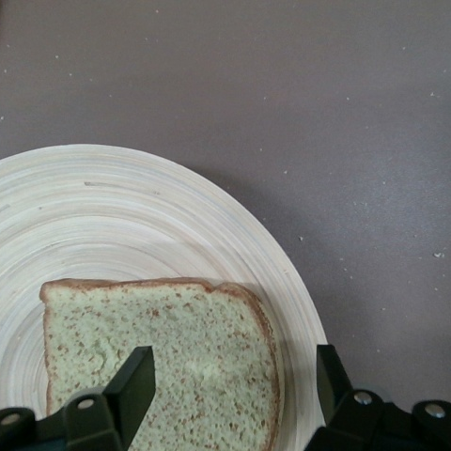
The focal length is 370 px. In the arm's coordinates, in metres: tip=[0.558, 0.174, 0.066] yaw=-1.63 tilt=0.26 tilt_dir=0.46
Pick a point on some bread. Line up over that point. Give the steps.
Bread: at (209, 334)
Going straight down, the gripper lands at: (243, 347)
Error right in the image ~ -0.018 m
Error up in the image ~ 0.006 m
Image right, in the arm's axes = (cos(yaw), sin(yaw)) = (cos(-1.63), sin(-1.63)) = (-0.059, -0.998)
Image up, in the arm's axes = (-sin(yaw), cos(yaw)) = (0.998, -0.059)
Move = error right * image right + error up * image up = -0.018 * (-0.059, -0.998) + 0.006 * (0.998, -0.059) = (0.007, 0.018) m
New position = tip + move = (0.558, 0.174) + (0.007, 0.018) = (0.565, 0.192) m
Distance to move = sqrt(0.007**2 + 0.018**2) = 0.019 m
Lined up to begin with (within 0.02 m)? 0.019 < 0.02, so yes
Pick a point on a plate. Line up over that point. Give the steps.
Plate: at (82, 210)
Going straight down, the gripper lands at: (243, 347)
Error right in the image ~ -0.105 m
Error up in the image ~ 0.078 m
Image right, in the arm's axes = (cos(yaw), sin(yaw)) = (cos(-1.63), sin(-1.63)) = (-0.059, -0.998)
Image up, in the arm's axes = (-sin(yaw), cos(yaw)) = (0.998, -0.059)
Move = error right * image right + error up * image up = -0.105 * (-0.059, -0.998) + 0.078 * (0.998, -0.059) = (0.084, 0.100) m
New position = tip + move = (0.558, 0.174) + (0.084, 0.100) = (0.642, 0.274) m
Distance to move = sqrt(0.084**2 + 0.100**2) = 0.131 m
Lined up to begin with (within 0.02 m)? 0.131 >= 0.02, so no
